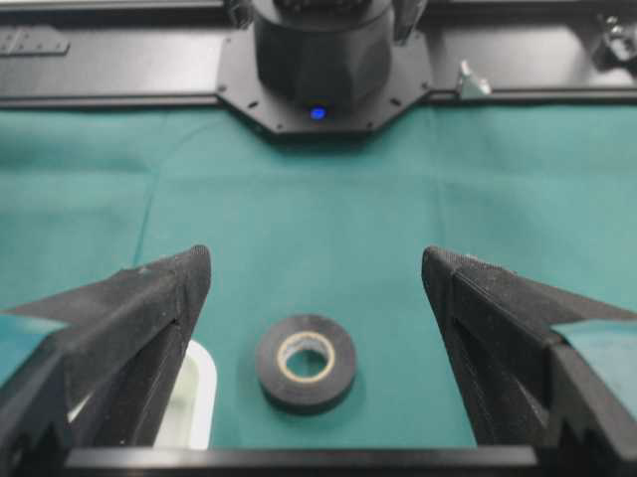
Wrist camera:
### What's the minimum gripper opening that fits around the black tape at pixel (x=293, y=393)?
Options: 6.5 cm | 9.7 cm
6.5 cm

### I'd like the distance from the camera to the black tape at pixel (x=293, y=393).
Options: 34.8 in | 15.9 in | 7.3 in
15.9 in

